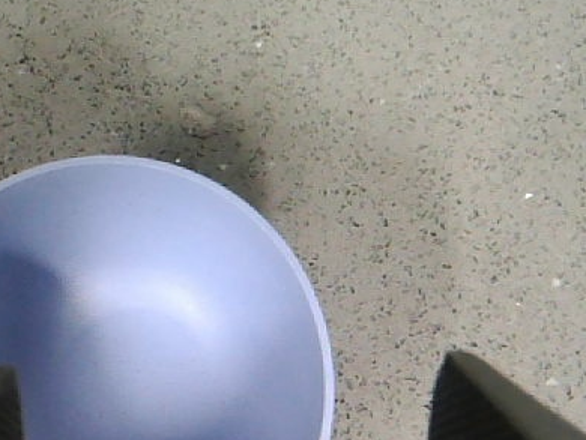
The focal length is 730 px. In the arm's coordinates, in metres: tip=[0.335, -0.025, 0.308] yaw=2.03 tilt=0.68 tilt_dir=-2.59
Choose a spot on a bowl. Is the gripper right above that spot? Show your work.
Bowl: at (154, 313)
Going straight down, the gripper lands at: (267, 438)
Offset right in the image ~ -0.044 m
Offset up in the image ~ 0.050 m
Image right, in the arm's axes = (cos(yaw), sin(yaw)) = (cos(2.03), sin(2.03)) = (-0.443, 0.896)
Image up, in the arm's axes = (-sin(yaw), cos(yaw)) = (-0.896, -0.443)
Move = offset right * image right + offset up * image up = -0.044 * (-0.443, 0.896) + 0.050 * (-0.896, -0.443) = (-0.025, -0.062) m
Target = tip + move = (0.335, -0.025) + (-0.025, -0.062) = (0.310, -0.087) m
Distance to move = sqrt((-0.025)**2 + (-0.062)**2) = 0.067 m
Lined up (within 0.02 m)? 0.067 >= 0.02, so no
